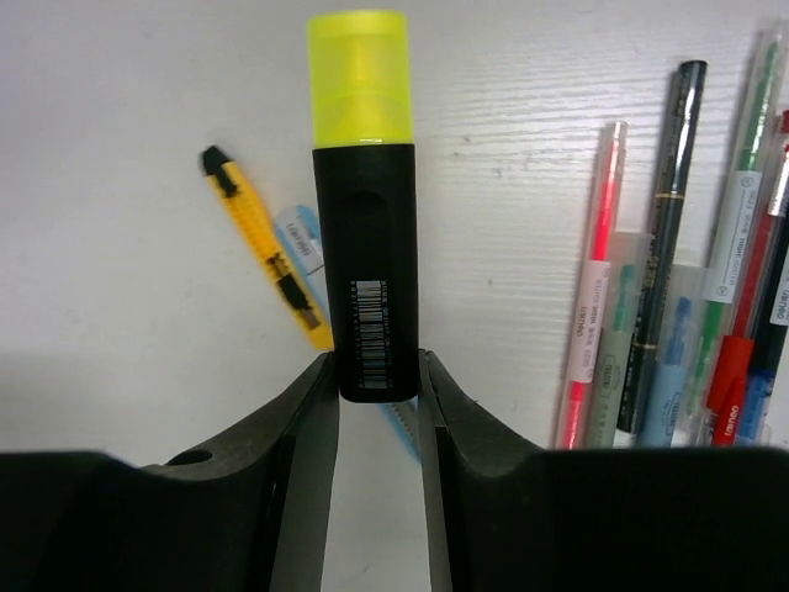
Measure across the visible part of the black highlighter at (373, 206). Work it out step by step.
Physical size ≈ 2.5 cm
Edge pixels: (318, 209), (415, 204)
Size in the image = √((415 − 318)² + (209 − 204)²) = 97 px
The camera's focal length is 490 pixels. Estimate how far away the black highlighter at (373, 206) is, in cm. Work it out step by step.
Depth = focal length × physical size ÷ size in the image = 490 × 2.5 ÷ 97 = 12.6 cm
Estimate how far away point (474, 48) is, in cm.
19.3
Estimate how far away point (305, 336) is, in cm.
22.0
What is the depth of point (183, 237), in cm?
22.6
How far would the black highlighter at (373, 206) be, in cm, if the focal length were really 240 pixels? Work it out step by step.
Depth = focal length × physical size ÷ size in the image = 240 × 2.5 ÷ 97 = 6.2 cm
